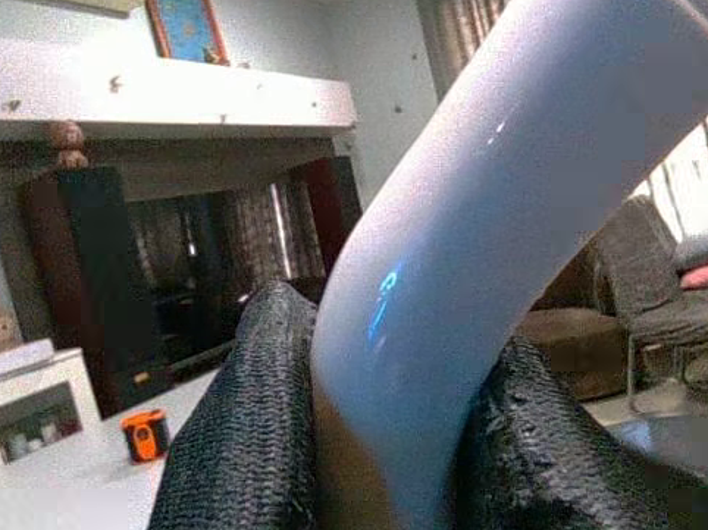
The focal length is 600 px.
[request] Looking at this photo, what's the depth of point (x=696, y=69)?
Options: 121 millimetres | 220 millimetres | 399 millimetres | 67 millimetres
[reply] 67 millimetres
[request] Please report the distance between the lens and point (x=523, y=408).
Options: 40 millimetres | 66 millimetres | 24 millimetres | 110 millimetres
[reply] 66 millimetres
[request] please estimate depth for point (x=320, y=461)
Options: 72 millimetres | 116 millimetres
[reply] 72 millimetres
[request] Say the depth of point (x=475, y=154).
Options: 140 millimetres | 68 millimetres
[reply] 68 millimetres
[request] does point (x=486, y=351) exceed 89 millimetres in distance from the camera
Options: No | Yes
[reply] No
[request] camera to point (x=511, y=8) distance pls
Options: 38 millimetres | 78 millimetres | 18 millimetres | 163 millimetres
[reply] 78 millimetres
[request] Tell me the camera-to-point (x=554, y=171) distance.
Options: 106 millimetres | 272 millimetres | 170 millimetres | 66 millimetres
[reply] 66 millimetres
